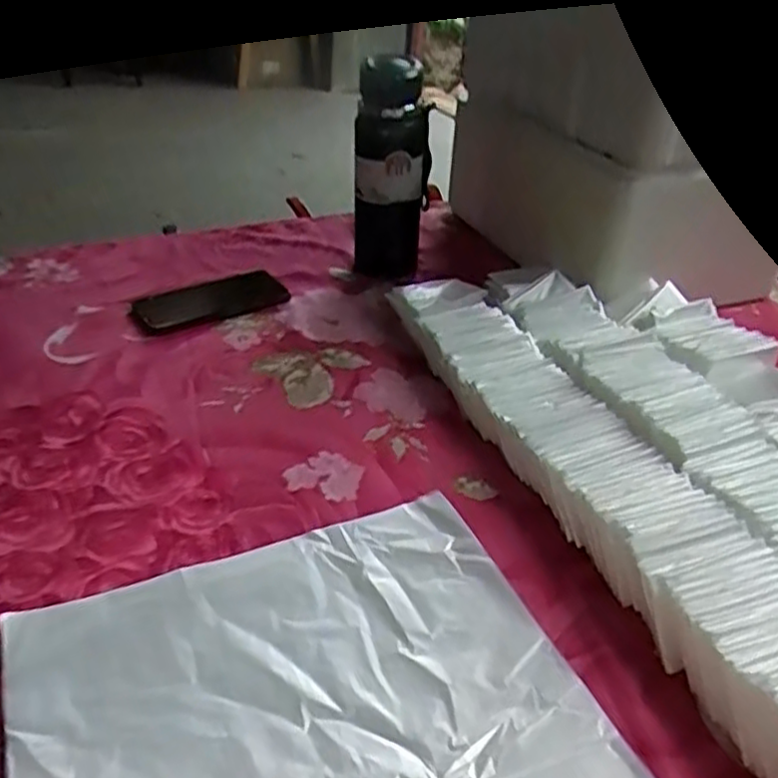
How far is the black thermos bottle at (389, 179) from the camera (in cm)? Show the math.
Edges: (397, 54), (387, 279)
Real span parallel to the image plane ≈ 24.5 cm
Apparent span = √((397 - 387)² + (279 - 54)²) = 225 px
Focal length ≈ 710 px
Depth = focal length · real span / apparent span = 710 · 24.5 / 225 = 77.3 cm
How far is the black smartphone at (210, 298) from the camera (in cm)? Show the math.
Edges: (133, 321), (284, 286)
Real span parallel to the image plane ≈ 16.8 cm
Apparent span = √((284 - 133)² + (321 - 286)²) = 155 px
Depth = focal length · real span / apparent span = 710 · 16.8 / 155 = 77.0 cm
